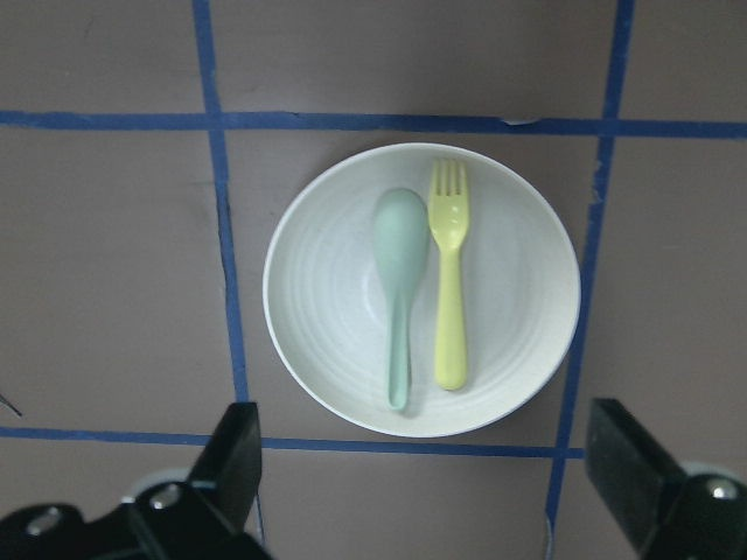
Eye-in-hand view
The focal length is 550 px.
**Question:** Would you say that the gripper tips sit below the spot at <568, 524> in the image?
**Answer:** no

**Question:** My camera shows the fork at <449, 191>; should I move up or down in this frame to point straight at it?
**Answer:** up

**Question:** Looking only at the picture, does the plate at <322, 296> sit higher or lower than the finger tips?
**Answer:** higher

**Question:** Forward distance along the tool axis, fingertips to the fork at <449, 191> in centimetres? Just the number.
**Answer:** 18.6

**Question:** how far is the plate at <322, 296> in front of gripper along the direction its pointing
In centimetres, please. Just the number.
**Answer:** 20.2

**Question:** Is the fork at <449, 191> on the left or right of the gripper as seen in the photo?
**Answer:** right

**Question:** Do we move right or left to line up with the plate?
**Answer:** left

